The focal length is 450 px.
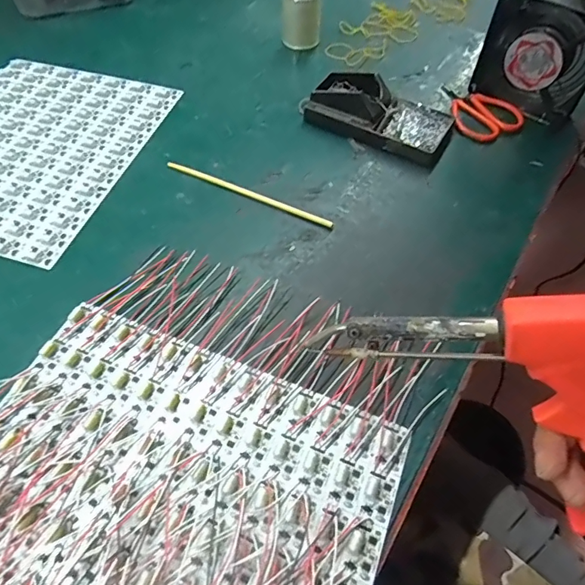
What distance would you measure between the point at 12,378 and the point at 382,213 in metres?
0.356

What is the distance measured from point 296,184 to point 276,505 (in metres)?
0.316

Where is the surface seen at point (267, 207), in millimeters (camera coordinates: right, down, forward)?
(-26, -86, 458)

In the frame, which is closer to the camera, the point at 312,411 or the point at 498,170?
the point at 312,411

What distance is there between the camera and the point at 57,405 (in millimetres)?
340

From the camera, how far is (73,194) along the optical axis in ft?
1.535

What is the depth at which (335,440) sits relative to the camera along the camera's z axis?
1.082 ft

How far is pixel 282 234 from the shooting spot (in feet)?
1.443

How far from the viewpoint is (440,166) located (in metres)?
0.494

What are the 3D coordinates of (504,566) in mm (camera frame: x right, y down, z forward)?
(191, 248, 411)

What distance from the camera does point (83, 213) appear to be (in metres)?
0.456

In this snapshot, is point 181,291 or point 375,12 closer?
point 181,291

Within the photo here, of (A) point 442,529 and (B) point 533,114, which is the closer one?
(A) point 442,529

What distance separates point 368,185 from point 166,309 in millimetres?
247

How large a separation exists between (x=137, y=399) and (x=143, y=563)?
11.0cm

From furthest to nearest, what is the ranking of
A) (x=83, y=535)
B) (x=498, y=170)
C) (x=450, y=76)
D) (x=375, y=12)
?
1. (x=375, y=12)
2. (x=450, y=76)
3. (x=498, y=170)
4. (x=83, y=535)

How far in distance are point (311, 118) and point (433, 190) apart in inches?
6.64

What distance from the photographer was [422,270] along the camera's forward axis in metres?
0.416

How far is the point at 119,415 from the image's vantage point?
13.28 inches

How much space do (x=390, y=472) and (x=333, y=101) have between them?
1.327ft

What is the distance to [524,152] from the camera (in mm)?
511

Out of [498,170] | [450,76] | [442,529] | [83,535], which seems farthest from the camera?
[450,76]

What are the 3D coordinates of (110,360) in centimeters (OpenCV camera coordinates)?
(-14.6, 5.5, 36.3)
